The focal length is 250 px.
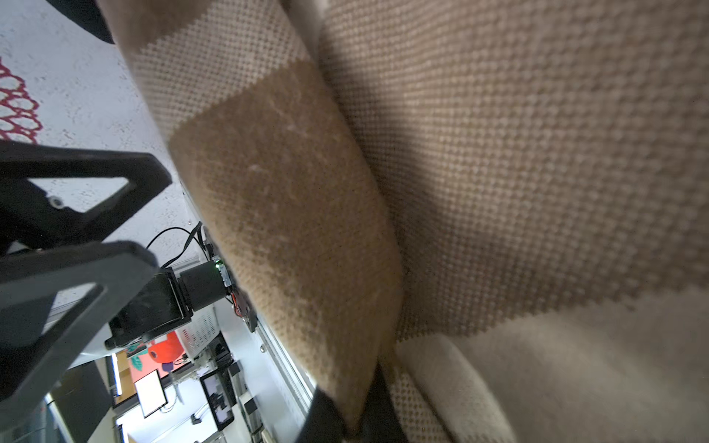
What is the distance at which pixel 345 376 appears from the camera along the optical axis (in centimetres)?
6.9

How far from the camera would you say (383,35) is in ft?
0.206

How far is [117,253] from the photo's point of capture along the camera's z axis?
0.080m

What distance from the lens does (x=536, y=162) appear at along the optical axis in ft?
0.159

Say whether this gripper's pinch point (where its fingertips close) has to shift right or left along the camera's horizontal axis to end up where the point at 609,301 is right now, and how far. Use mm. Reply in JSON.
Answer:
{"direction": "right", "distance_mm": 51}

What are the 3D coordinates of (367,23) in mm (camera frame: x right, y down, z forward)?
(4, -47, 65)

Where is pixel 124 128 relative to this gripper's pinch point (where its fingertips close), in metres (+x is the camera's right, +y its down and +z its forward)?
(-0.449, -0.216, 0.394)

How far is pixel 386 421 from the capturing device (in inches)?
2.37

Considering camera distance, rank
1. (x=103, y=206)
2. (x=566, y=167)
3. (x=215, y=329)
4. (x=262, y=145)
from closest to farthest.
(x=566, y=167) → (x=262, y=145) → (x=103, y=206) → (x=215, y=329)

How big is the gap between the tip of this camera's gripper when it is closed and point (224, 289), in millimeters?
380

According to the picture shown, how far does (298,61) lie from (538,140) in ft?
0.202

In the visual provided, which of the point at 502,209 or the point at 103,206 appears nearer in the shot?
the point at 502,209

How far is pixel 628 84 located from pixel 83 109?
67.6cm

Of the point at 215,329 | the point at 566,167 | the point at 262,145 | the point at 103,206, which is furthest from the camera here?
the point at 215,329

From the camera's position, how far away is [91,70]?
424 mm

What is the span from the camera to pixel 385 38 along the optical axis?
63 mm

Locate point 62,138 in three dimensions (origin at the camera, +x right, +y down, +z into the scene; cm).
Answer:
(-51.2, -13.1, 43.8)

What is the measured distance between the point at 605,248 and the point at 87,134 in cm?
69.4

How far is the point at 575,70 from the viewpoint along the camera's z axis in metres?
0.043

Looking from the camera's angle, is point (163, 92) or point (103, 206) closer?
point (163, 92)

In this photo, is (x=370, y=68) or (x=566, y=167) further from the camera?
(x=370, y=68)

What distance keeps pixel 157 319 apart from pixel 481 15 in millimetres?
438

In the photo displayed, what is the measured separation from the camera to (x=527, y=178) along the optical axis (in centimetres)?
5.0

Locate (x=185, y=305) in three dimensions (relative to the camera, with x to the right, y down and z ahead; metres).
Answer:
(-0.247, 0.122, 0.368)

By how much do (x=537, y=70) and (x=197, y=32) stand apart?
0.085m

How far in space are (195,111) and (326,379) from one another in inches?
3.06

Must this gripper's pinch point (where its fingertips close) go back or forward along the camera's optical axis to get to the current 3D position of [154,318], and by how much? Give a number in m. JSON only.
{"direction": "forward", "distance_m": 0.238}
